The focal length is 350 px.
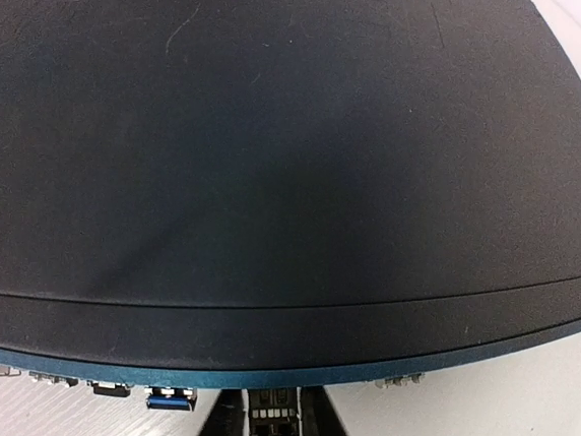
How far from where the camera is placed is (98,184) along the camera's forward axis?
0.299 feet

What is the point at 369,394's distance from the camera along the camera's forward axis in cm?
12.1

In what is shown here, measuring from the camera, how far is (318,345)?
8.5cm

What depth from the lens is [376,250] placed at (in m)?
0.096

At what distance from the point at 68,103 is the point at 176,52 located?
0.043 m

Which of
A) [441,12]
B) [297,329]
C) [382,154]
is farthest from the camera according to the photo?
[441,12]

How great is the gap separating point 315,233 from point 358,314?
25 mm

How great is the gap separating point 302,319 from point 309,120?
6.1cm

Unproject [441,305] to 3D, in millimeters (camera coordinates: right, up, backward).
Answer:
(44, -25, -93)

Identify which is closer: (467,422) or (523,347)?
(523,347)

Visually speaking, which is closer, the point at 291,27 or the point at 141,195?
the point at 141,195

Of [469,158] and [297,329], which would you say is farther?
[469,158]

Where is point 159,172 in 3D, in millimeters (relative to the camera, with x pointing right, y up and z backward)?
(-38, 13, -95)

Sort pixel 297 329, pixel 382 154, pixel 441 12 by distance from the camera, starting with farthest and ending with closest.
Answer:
pixel 441 12, pixel 382 154, pixel 297 329

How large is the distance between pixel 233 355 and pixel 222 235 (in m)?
0.031

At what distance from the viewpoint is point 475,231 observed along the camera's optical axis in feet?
0.338

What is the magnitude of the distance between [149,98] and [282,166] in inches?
1.97

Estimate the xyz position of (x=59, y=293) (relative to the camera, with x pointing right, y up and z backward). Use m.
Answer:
(-0.063, -0.021, -0.079)

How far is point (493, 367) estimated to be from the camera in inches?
5.13

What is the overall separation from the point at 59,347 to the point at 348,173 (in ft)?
0.316

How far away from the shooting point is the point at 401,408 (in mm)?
120

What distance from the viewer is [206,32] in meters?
0.117

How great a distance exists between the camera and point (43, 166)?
9.1 cm
